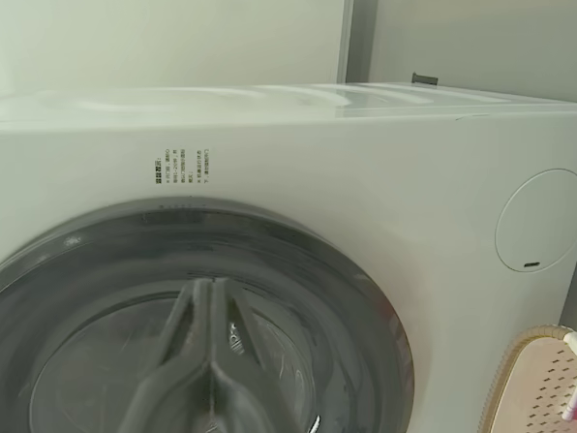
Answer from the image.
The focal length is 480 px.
Determine whether point (332, 386) is positioned farther from the camera than point (144, 38). (yes/no)
no
please estimate depth for point (513, 344)
Roughly is fine. Use a full sentence.
The distance from the camera to point (513, 344) comes out to 468mm.
how much further back is point (350, 7) compared to point (452, 247)
Roughly is fine. Use a full sentence.
The front-to-back separation from point (452, 247) back to point (350, 7) is 702mm.
If I drew a straight line from point (447, 108) to point (513, 344), how long would it be? Roughly is fine. Use a full sentence.
The 3D distance between point (447, 108) and point (513, 344) comes to 236mm.
Can you tell if point (79, 334) is more than 200mm away from the camera? (yes/no)
yes
